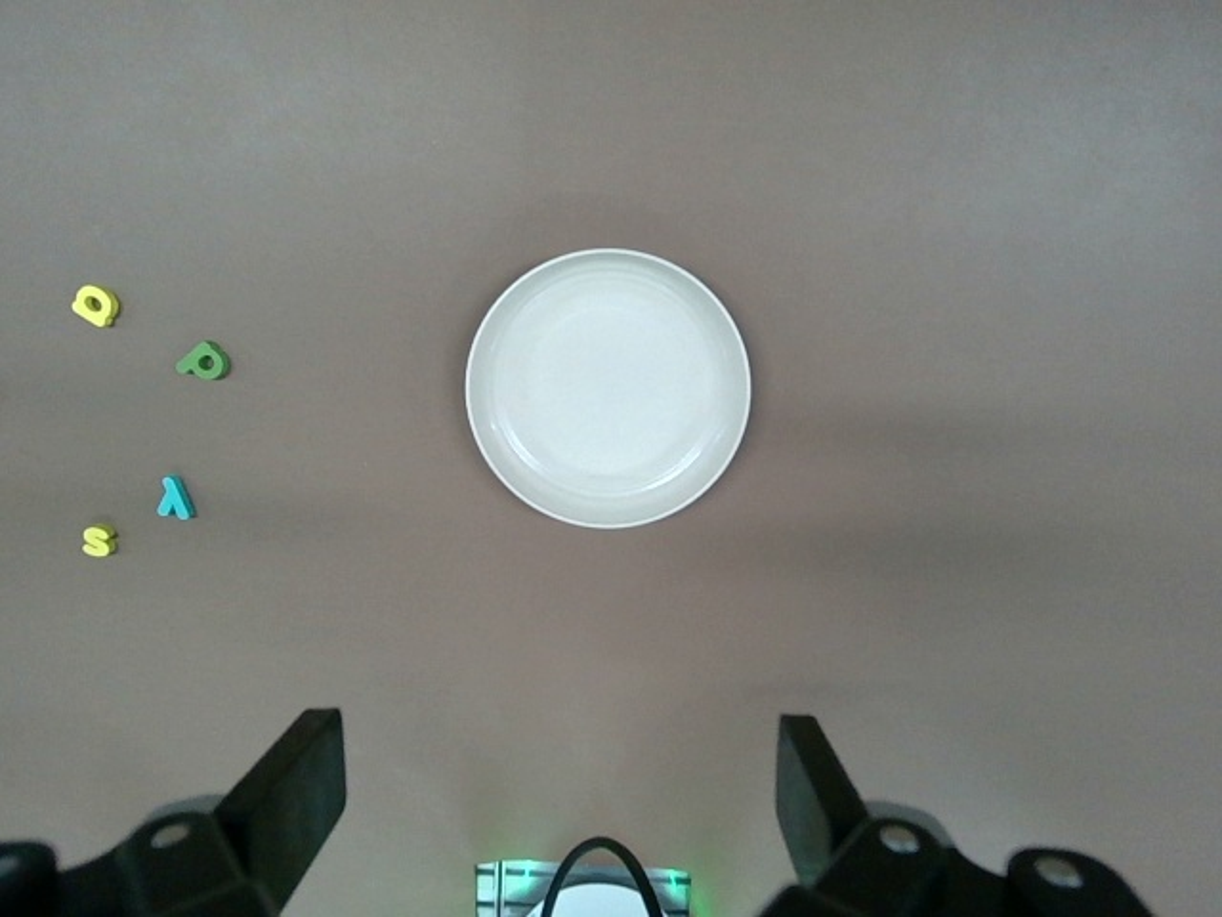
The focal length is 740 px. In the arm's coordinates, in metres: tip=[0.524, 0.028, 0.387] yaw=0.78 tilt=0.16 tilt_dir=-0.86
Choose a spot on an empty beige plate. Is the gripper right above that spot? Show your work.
Empty beige plate: pixel (608, 388)
Going straight down, the gripper lands at: (600, 398)
Gap right in the picture ≈ 0.005 m
Gap up in the picture ≈ 0.006 m
Picture right, in the arm's axes = (cos(yaw), sin(yaw)) = (cos(0.78), sin(0.78)) = (0.711, 0.703)
Picture up, in the arm's axes = (-sin(yaw), cos(yaw)) = (-0.703, 0.711)
Move = gap right × picture right + gap up × picture up = 0.005 × (0.711, 0.703) + 0.006 × (-0.703, 0.711) = (-0.001, 0.008) m
Target = tip + move = (0.524, 0.028) + (-0.001, 0.008) = (0.523, 0.036) m
Distance to move = √((-0.001)² + 0.008²) = 0.008 m
Lined up (within 0.02 m)? 0.008 < 0.02, so yes
